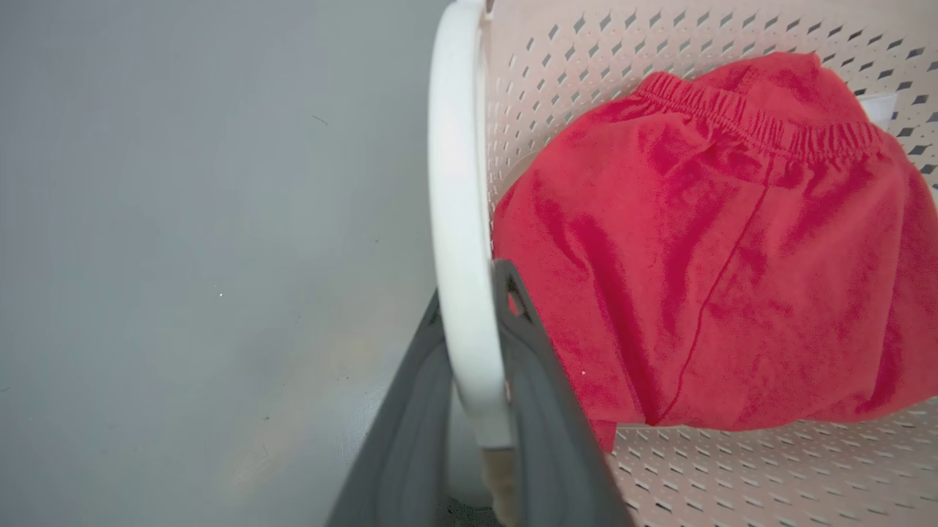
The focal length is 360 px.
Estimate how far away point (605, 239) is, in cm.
15.4
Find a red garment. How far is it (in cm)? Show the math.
Pixel: (718, 241)
Opposite edges: (697, 78), (739, 430)
Size in pixels = sqrt((739 - 697)^2 + (430 - 78)^2) = 354 px
Actual size ≈ 16.1 cm
Depth = focal length * actual size / size in pixels = 360 * 16.1 / 354 = 16.4 cm
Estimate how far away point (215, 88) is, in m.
0.373
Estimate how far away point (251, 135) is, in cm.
37.4
